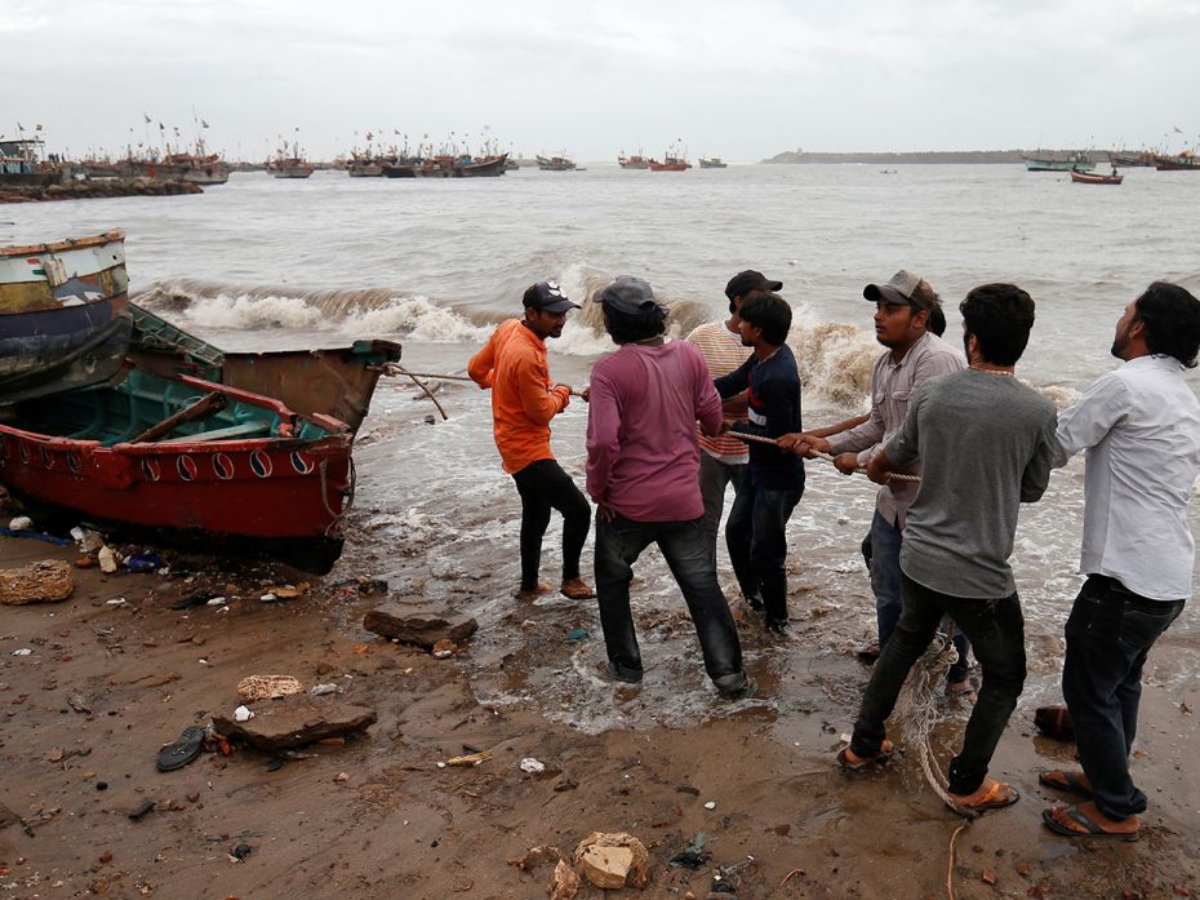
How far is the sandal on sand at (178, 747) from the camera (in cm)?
373.0
